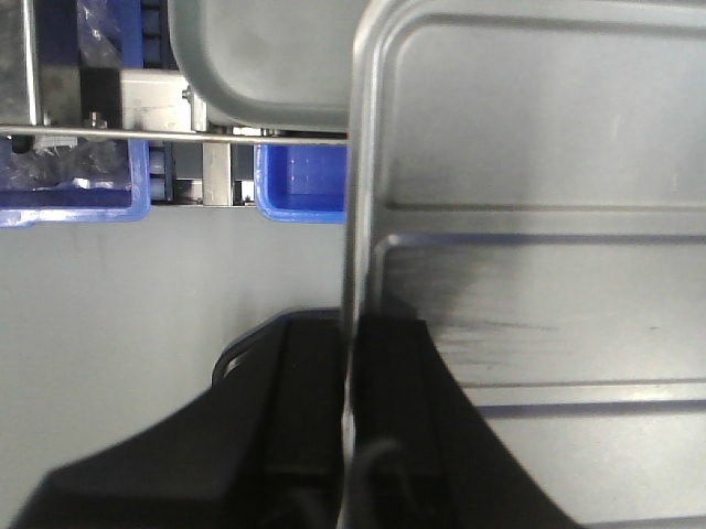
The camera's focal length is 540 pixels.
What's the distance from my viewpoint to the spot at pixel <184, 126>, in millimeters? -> 322
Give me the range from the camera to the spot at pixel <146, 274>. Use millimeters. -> 945
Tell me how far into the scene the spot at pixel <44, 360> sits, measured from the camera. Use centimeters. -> 95.2
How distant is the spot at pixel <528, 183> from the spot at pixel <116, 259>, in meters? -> 0.942
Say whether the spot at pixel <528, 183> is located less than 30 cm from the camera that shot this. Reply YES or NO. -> YES
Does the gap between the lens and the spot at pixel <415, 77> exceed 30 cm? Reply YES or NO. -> NO
